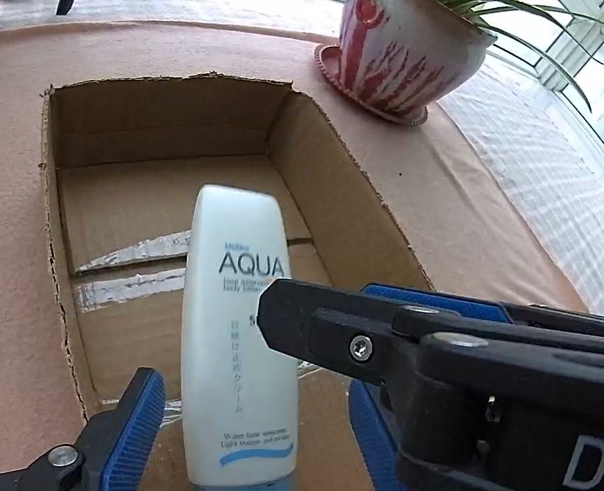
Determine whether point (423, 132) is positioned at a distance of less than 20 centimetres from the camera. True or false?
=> false
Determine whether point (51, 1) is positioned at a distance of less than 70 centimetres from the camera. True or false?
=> true
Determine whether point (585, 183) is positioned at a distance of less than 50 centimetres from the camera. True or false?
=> false
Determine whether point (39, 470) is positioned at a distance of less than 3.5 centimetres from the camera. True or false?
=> false
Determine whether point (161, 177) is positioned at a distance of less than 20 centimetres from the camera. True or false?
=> false
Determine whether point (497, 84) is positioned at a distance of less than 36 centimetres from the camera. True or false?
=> false
